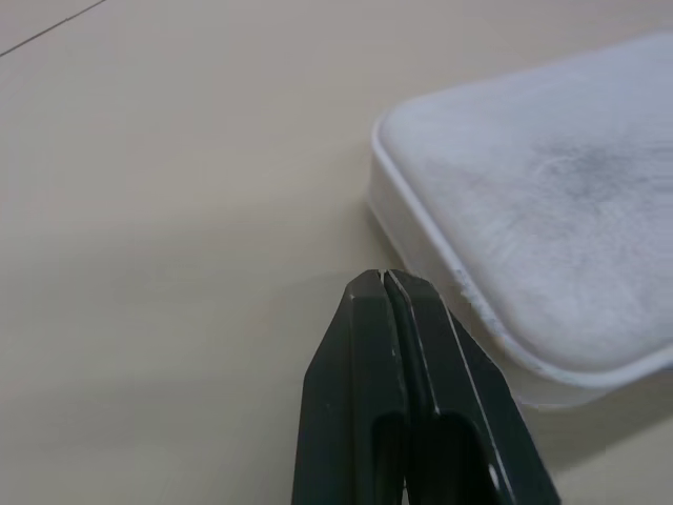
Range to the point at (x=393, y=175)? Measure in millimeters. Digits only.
99
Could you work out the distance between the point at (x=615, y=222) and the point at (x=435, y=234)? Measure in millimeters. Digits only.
38
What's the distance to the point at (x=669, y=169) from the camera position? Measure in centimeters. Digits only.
9.2
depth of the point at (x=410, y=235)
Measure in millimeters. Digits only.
99
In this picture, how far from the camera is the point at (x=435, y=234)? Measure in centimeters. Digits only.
8.9
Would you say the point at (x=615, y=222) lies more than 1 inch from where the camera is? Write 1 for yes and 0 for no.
1
